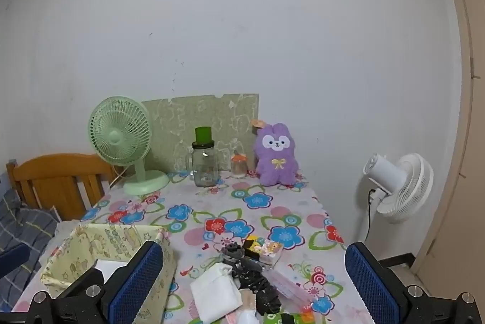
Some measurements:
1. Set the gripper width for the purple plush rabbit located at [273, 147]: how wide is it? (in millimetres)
Approximately 124 mm.
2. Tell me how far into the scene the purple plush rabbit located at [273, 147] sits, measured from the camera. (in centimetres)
Around 70.0 cm.
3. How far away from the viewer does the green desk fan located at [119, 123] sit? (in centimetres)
The green desk fan located at [119, 123] sits about 51.5 cm away.
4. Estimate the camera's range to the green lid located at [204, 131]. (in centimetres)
The depth is 64.7 cm.
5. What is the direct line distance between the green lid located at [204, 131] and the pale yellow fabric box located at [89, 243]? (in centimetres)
The distance is about 45.0 cm.
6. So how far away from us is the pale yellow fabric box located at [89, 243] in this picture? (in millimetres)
Roughly 341 mm from the viewpoint.
